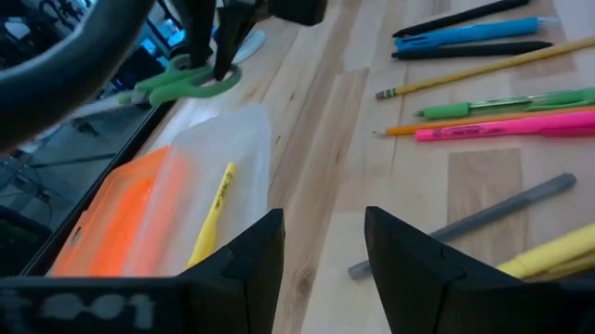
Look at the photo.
Q1. Is the grey pen at [465, 225] on the gripper's right or left side?
(A) left
(B) right
A1. (B)

Q2. Distance, please: fingertips to the case at [194, 200].
(A) 21.2 in
(B) 10.4 in
(C) 5.1 in
A2. (B)

Q3. tcp to the grey pen at [465, 225] along the approach axis, how far
(A) 1.8 in
(B) 2.9 in
A3. (B)

